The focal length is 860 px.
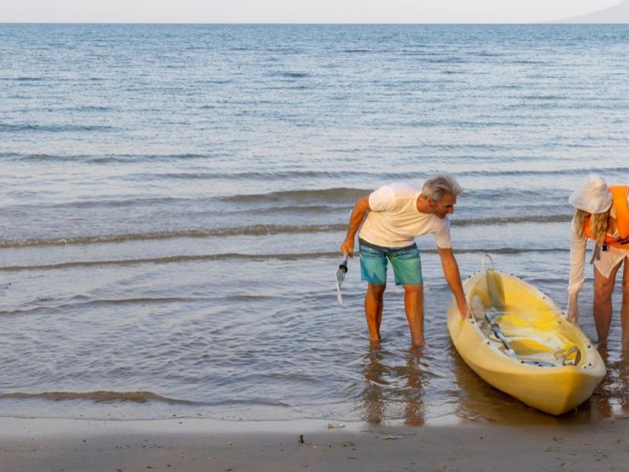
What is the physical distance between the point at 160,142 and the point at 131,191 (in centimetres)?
499

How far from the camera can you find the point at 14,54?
4807cm

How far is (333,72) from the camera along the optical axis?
38240mm

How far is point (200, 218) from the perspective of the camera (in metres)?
11.6

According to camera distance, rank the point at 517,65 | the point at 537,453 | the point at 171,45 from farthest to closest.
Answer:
the point at 171,45
the point at 517,65
the point at 537,453

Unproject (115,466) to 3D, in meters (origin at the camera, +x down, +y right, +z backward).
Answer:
(1.18, -1.02, -4.43)

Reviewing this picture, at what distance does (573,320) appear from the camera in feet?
20.5

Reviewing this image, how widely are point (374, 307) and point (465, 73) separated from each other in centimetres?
3120

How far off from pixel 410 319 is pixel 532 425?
1699 mm

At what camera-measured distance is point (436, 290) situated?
8323 mm

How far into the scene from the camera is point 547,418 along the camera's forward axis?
5143 millimetres

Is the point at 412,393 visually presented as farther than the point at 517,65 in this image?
No

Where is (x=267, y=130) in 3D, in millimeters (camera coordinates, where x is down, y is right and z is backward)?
(-2458, -1078, -19947)

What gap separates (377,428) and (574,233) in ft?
6.85

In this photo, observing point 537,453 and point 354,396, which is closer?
point 537,453

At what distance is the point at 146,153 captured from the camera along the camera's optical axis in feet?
53.9

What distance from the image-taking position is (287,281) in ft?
28.2

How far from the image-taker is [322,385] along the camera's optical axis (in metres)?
5.81

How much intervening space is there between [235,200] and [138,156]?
4166mm

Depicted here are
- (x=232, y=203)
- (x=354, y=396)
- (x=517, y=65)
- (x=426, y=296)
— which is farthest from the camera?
(x=517, y=65)

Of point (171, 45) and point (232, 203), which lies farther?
point (171, 45)

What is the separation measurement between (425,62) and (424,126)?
24.6 metres

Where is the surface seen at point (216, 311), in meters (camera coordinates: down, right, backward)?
(0.66, -0.87, -7.60)
